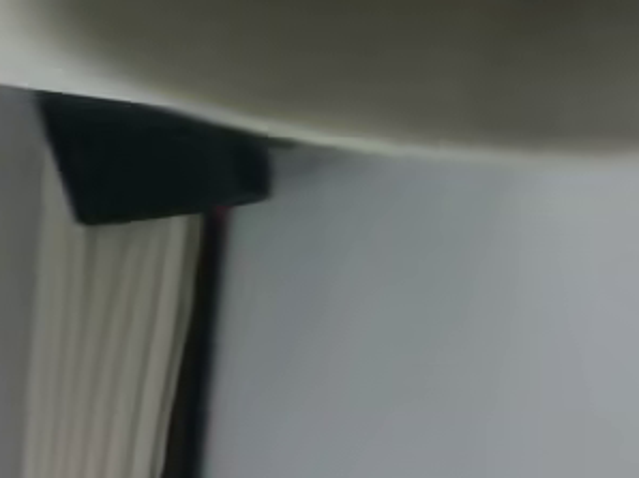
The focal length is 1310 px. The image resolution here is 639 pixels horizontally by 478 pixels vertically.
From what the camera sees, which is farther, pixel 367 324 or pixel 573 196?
pixel 367 324

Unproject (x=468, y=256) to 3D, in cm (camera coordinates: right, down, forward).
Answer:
(8.4, 1.0, 74.7)

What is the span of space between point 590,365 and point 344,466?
0.863 feet

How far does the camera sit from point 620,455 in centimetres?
61.2

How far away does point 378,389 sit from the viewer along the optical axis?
82.7cm

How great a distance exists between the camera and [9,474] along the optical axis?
123.0 centimetres

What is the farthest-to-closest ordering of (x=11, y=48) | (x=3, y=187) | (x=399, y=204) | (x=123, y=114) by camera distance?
1. (x=3, y=187)
2. (x=123, y=114)
3. (x=399, y=204)
4. (x=11, y=48)

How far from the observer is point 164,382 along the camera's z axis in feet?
3.56

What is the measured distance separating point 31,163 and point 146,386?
0.29 meters

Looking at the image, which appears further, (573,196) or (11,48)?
(573,196)

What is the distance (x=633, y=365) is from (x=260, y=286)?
447 mm

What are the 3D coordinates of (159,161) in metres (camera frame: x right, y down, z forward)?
(-0.124, -0.060, 1.018)

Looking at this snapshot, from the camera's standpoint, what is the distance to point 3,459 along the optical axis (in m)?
1.23

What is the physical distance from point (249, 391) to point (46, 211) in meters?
0.34

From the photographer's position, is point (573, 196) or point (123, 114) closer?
point (573, 196)

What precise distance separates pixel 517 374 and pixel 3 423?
682 millimetres

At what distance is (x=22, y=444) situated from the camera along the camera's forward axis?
4.074 ft

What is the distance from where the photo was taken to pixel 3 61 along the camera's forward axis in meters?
0.49

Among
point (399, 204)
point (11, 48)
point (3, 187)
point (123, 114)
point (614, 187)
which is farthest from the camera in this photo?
point (3, 187)

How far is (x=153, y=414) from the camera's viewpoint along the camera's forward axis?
1087mm

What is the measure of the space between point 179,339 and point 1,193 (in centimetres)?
28.1

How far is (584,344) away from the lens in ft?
2.12

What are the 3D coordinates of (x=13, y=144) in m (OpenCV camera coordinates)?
(-0.294, -0.091, 1.260)
